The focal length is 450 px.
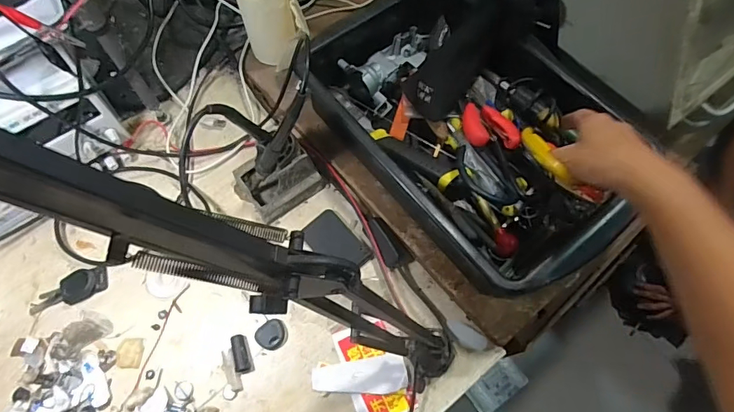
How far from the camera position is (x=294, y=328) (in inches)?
20.05

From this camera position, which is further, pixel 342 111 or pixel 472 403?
pixel 472 403

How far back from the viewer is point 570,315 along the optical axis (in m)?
1.19

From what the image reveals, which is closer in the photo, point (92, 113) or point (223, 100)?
point (92, 113)

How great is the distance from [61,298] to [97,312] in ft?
0.16

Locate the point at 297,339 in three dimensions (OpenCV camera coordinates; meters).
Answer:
(-0.079, 0.150, 0.504)

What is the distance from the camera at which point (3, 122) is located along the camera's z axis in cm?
43.8

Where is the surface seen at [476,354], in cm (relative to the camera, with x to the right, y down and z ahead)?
(12.0, 16.3, 49.9)

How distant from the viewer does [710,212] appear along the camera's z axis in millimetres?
287

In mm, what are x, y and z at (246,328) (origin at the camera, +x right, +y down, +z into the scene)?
(-137, 139, 507)

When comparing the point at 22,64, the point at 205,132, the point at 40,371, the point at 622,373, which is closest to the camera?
the point at 22,64

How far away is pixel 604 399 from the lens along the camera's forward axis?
114.7cm

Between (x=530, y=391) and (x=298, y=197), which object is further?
(x=530, y=391)

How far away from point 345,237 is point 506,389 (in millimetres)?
840

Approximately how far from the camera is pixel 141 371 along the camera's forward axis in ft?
1.60

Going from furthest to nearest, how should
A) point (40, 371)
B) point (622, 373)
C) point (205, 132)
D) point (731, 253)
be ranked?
1. point (622, 373)
2. point (205, 132)
3. point (40, 371)
4. point (731, 253)

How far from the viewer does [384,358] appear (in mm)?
495

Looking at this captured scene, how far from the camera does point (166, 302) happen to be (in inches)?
20.36

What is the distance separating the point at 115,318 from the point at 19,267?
142 millimetres

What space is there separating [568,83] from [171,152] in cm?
49.4

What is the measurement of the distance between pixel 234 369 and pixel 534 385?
93.3 centimetres

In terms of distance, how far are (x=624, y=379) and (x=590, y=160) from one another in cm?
102.1

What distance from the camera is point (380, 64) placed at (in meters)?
0.56
